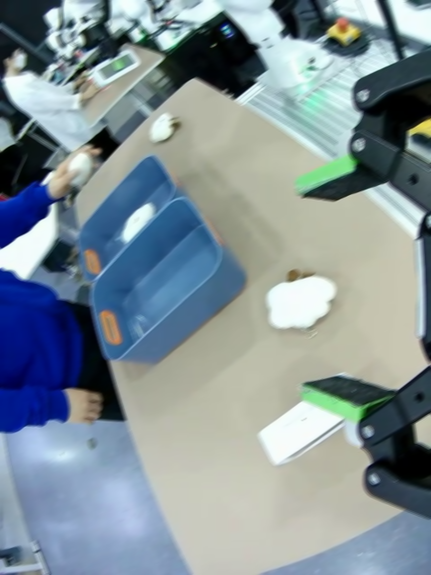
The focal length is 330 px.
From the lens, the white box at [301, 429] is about 35 cm away.
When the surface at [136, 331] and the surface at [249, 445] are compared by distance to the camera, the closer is the surface at [249, 445].
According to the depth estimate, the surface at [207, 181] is 69 cm from the camera.
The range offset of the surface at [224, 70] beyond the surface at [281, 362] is 128 cm.
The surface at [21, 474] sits 224 cm from the camera.
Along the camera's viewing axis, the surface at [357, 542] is 92 cm out.
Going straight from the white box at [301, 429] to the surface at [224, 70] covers 208 cm.
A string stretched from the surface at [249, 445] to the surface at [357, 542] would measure 103 cm.
